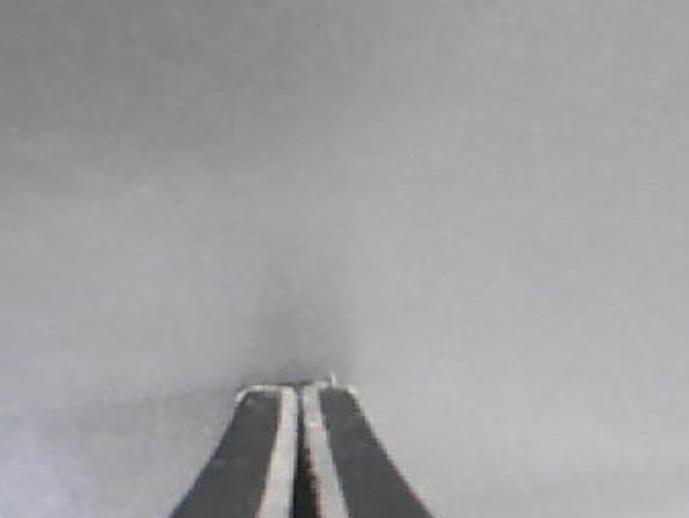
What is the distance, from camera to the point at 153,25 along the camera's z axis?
0.09m

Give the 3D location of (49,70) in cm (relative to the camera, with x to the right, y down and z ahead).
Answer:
(-2.7, -1.7, 9.1)

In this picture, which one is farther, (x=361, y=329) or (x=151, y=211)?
(x=361, y=329)

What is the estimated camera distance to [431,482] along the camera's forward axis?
0.14m

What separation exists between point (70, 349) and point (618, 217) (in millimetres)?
66

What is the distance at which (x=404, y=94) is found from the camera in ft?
0.33

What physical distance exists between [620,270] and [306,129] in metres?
0.05

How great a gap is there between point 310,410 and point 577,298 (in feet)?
0.13

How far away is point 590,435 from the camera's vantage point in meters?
0.15

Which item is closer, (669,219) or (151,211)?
(151,211)

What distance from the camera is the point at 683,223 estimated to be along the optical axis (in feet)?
0.41

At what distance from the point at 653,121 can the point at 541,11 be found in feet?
0.07

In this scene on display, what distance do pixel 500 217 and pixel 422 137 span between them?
1.7cm

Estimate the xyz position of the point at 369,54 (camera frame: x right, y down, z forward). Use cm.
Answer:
(0.3, -2.0, 9.8)

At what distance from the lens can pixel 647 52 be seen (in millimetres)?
106

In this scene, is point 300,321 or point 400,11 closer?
point 400,11

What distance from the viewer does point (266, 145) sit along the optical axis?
0.10m

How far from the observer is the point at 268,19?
0.09 metres

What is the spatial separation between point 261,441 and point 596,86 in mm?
51

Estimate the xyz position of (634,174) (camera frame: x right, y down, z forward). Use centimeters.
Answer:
(3.3, -1.0, 11.7)

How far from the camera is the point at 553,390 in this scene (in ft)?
0.46
